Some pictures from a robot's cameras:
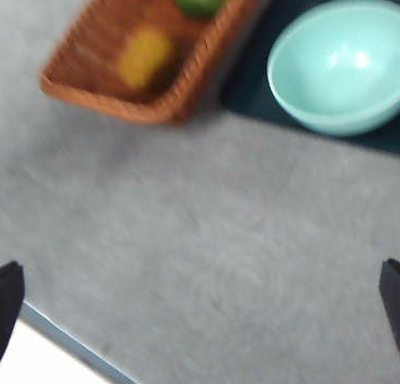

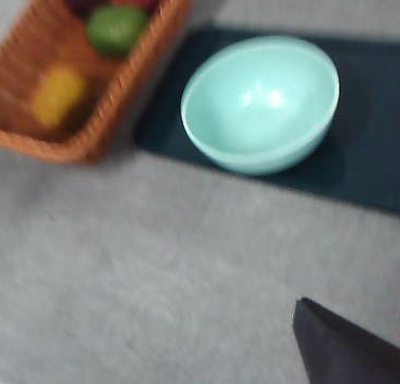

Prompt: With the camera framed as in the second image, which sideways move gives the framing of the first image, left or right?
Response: left

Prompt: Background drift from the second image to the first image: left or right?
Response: right

